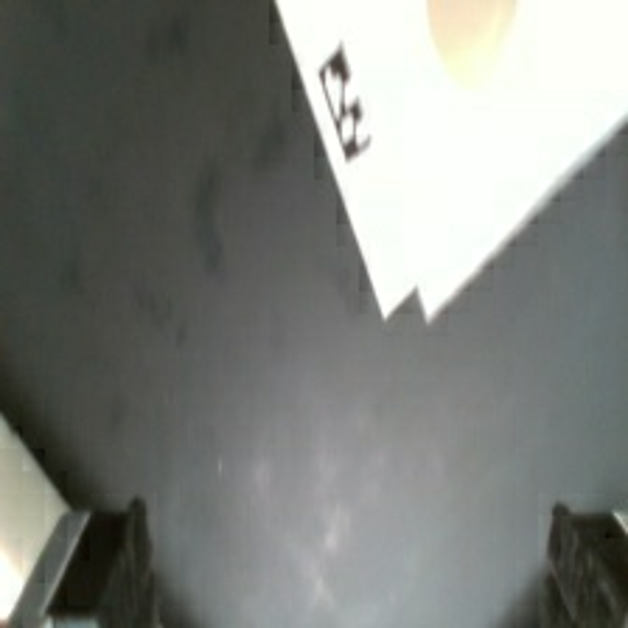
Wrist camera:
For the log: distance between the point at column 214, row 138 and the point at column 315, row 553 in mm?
109 mm

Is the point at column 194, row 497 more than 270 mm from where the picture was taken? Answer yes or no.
No

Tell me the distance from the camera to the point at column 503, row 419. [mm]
181 mm

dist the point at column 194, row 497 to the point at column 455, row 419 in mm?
113 mm

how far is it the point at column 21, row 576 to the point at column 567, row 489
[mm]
220 mm

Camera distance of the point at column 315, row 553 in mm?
197 mm

